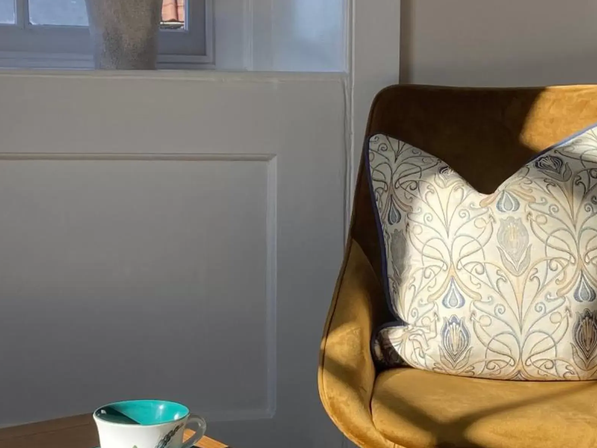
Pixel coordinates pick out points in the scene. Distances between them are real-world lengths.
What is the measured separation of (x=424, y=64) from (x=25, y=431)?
3.20ft

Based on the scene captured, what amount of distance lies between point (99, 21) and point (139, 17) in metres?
0.07

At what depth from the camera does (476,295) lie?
4.77ft

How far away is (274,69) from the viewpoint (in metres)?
2.04

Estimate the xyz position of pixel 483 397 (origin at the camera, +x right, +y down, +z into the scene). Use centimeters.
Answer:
(25, 24, 134)

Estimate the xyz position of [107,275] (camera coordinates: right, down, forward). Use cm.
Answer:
(-33, 9, 171)

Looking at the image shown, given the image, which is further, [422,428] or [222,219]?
[222,219]

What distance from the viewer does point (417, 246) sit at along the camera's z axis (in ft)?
4.93

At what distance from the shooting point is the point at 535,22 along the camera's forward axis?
69.9 inches

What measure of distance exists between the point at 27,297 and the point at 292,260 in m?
0.46

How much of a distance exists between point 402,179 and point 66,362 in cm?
66

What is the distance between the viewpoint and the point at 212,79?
5.60ft

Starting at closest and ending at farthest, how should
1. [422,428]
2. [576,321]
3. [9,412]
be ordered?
[422,428], [576,321], [9,412]

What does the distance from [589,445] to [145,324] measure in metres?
0.83

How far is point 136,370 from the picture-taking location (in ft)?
5.69

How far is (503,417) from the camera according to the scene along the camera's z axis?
1.25 metres

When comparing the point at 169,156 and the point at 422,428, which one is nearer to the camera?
the point at 422,428

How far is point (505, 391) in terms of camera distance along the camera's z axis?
1.38 meters

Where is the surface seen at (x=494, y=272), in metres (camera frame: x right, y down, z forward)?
(0.29, 0.07, 1.45)

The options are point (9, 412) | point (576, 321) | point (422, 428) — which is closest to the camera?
point (422, 428)

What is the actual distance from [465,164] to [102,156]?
23.9 inches

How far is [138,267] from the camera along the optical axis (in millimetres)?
1719

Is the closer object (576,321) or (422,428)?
(422,428)
